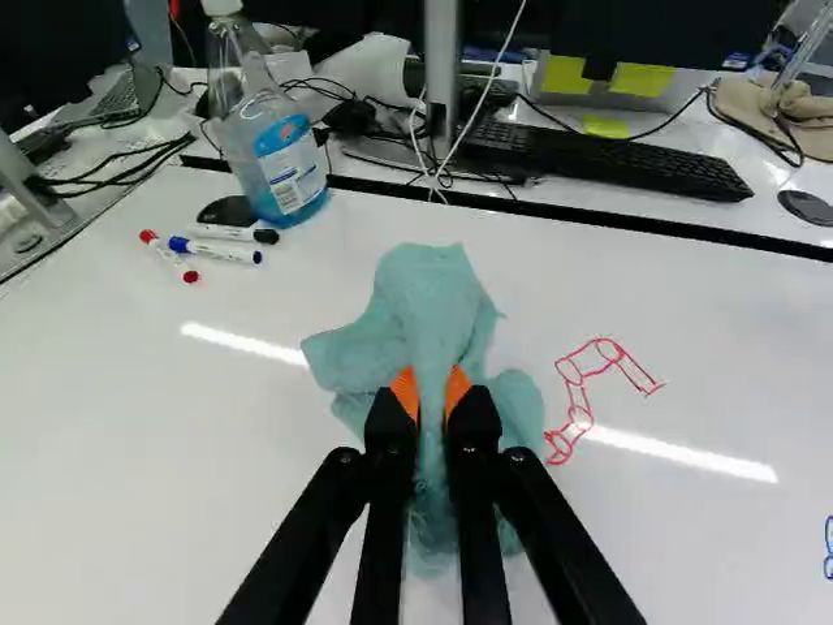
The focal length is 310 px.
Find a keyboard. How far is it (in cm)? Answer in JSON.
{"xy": [542, 150], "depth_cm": 47.4}
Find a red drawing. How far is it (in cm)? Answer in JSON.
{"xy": [600, 354], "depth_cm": 31.3}
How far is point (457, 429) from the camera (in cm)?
13.1
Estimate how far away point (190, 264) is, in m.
0.380
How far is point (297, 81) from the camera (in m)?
0.565
